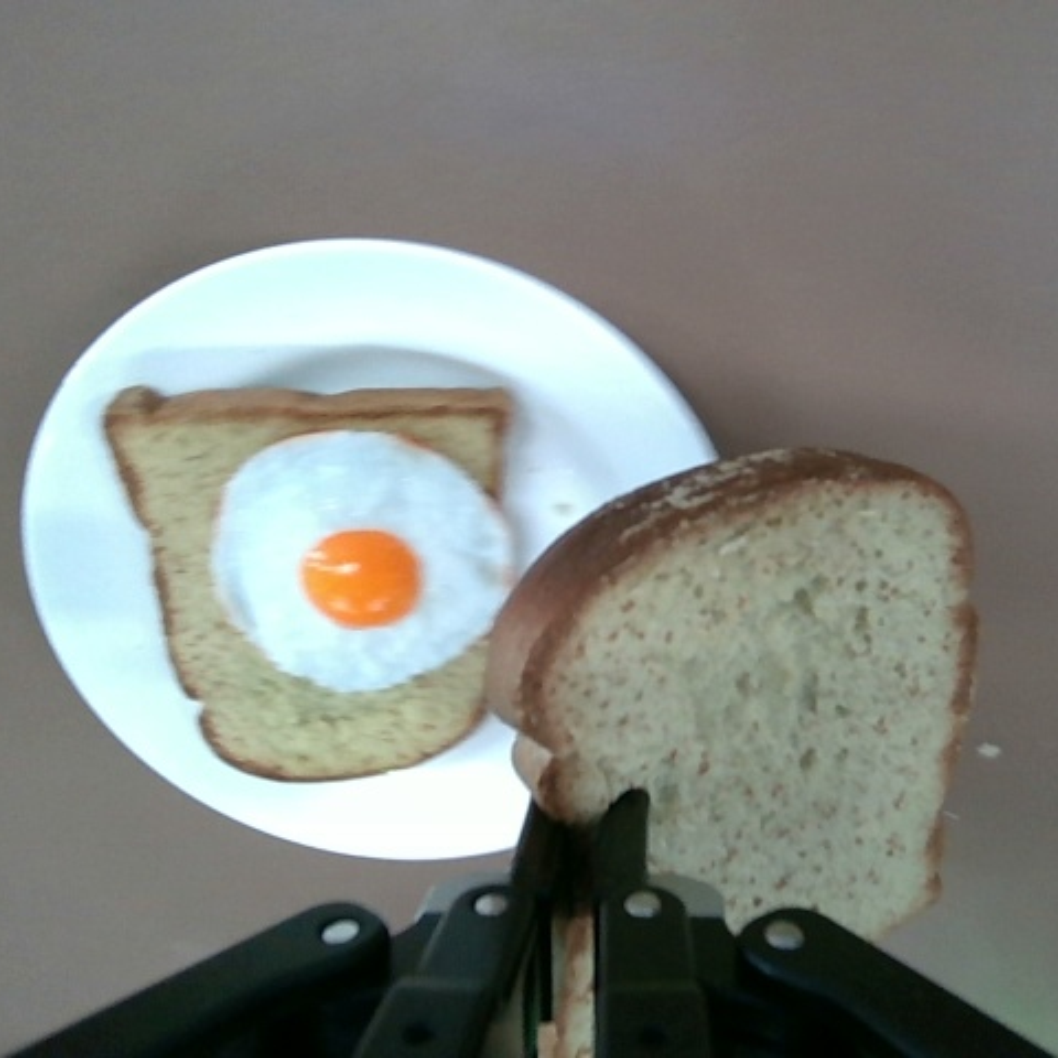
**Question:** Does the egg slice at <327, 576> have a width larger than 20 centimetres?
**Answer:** no

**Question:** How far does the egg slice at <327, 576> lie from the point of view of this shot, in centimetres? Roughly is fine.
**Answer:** 24 centimetres

